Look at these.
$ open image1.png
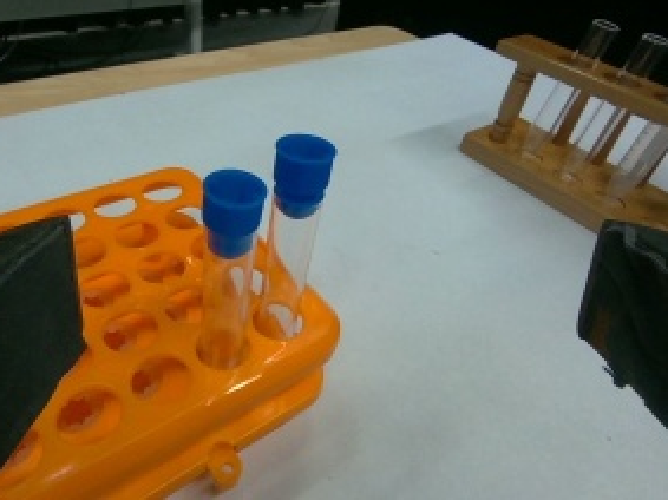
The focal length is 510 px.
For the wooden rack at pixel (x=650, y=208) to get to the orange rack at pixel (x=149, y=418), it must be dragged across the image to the left.
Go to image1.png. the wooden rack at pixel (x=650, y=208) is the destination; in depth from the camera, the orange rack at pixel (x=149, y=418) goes farther
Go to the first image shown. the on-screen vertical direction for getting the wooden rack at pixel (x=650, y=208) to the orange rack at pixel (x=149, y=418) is down
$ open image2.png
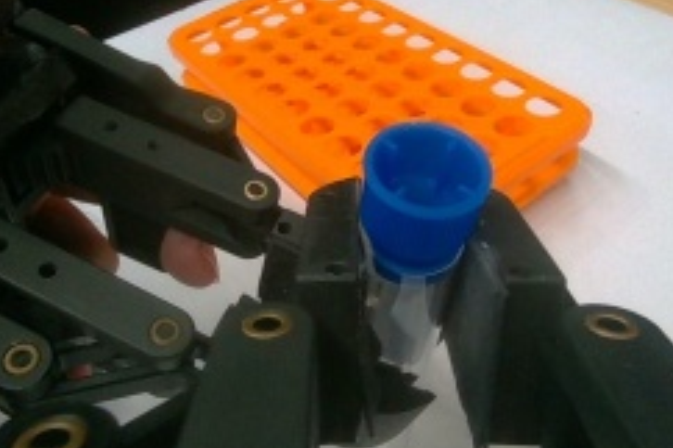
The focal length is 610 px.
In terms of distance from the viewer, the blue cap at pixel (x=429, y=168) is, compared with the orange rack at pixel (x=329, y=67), closer.
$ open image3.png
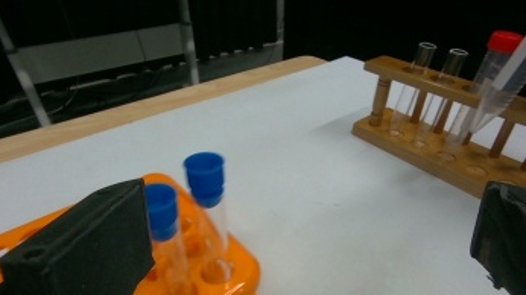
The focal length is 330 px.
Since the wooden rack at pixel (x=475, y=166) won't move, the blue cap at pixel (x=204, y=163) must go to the right in the image to meet it.
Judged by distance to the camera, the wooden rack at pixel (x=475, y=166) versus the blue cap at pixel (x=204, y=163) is farther.
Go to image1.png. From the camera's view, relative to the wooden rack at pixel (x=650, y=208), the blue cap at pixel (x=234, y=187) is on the left.
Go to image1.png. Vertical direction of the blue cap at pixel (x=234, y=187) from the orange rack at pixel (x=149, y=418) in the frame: up
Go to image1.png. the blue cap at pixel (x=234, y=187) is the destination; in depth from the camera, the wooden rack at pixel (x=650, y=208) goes closer
